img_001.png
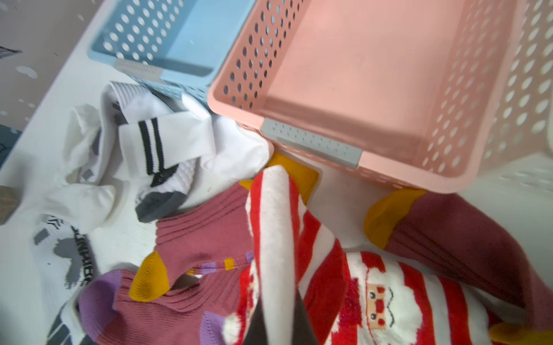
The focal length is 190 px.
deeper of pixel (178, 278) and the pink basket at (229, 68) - pixel (178, 278)
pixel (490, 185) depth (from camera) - 18.4 centimetres
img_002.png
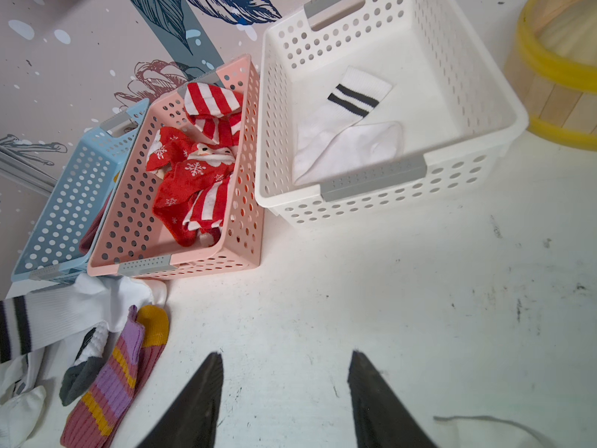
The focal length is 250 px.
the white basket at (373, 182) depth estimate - 20.1 centimetres
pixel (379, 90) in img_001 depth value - 22.9 centimetres
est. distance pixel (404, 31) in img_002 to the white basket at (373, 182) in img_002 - 29.7 centimetres
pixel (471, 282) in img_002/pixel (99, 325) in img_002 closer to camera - pixel (471, 282) in img_002
